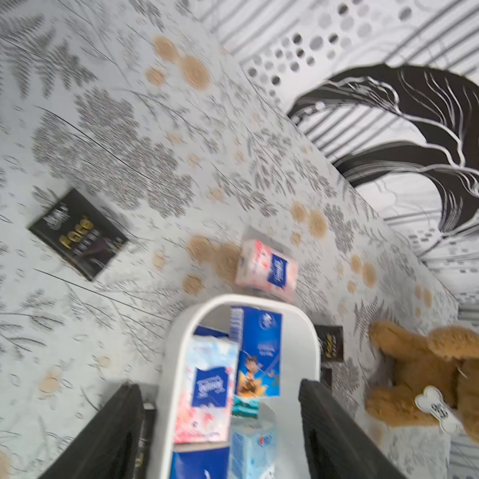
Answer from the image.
From fingertips to the white storage box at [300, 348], what's the distance?

approx. 229 mm

Along the gripper's pointing direction, how far is the fingertip plane from the tag at [430, 403]?

approx. 174 mm

Should the end effector go left or right so it's aligned with the tag at [430, 403]?

right

